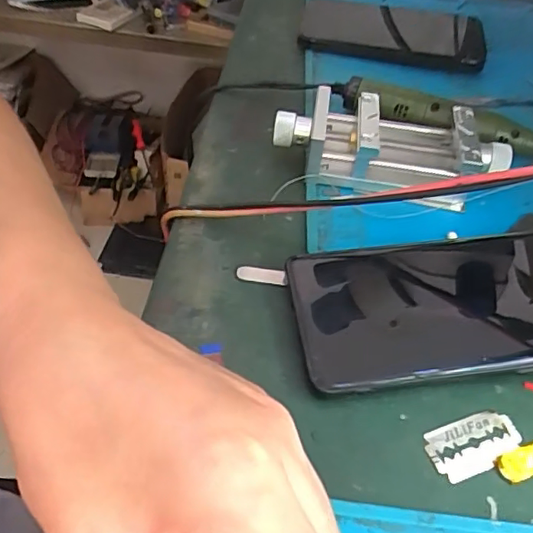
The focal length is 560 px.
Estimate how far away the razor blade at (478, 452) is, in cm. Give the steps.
Edge pixels: (431, 462), (515, 427)
Real size ~ 3.9 cm
Apparent size = sqrt((515 - 431)**2 + (462 - 427)**2) = 91 px
Distance from the camera = focal length * real size / apparent size = 560 * 3.9 / 91 = 24.0 cm
